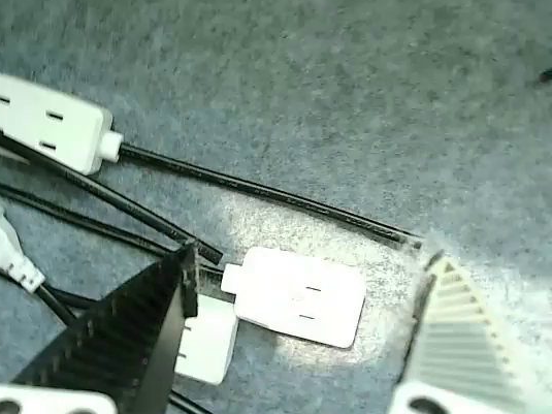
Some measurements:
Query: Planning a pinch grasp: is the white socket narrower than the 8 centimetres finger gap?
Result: Yes
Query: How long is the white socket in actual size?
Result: ~6.2 centimetres
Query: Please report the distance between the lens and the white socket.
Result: ~19.8 centimetres
